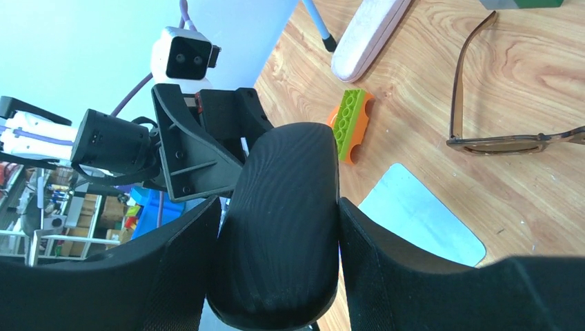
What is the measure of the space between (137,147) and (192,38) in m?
0.123

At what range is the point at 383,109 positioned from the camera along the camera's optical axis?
15.05 inches

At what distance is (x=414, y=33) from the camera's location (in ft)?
1.223

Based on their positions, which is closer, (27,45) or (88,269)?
(88,269)

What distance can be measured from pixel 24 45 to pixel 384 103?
0.732 m

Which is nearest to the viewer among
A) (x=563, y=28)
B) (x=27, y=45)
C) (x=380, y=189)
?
(x=563, y=28)

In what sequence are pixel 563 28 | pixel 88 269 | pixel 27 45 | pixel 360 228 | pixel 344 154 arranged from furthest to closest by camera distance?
pixel 27 45, pixel 344 154, pixel 563 28, pixel 360 228, pixel 88 269

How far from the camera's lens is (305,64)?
57.6 cm

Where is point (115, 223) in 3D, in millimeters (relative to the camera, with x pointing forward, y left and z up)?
(4100, 2424, -834)

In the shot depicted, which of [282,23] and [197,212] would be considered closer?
[197,212]

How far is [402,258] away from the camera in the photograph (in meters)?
0.074

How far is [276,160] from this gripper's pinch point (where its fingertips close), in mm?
21

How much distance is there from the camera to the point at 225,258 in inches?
4.80

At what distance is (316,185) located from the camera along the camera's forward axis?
14.2 cm

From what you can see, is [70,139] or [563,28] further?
[70,139]

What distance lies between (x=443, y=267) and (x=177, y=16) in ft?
2.482

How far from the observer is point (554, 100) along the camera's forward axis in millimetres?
236

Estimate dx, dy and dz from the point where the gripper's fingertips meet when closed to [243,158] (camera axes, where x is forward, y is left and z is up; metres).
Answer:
(0.156, 0.041, 0.025)

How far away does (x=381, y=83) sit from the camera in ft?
1.304

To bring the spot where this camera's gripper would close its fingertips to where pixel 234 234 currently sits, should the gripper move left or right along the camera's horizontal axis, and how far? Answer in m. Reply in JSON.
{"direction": "left", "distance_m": 0.018}

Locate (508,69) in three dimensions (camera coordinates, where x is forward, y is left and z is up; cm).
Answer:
(27.1, -20.1, 8.7)

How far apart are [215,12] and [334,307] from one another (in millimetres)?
658

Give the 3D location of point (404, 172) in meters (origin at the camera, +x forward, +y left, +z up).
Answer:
(0.333, -0.129, -0.009)

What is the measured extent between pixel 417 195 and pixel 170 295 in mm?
283

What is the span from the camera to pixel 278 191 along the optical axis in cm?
13.8

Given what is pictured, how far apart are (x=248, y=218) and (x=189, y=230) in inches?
1.30

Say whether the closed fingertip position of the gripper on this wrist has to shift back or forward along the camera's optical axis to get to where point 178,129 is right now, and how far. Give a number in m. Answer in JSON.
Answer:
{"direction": "forward", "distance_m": 0.096}
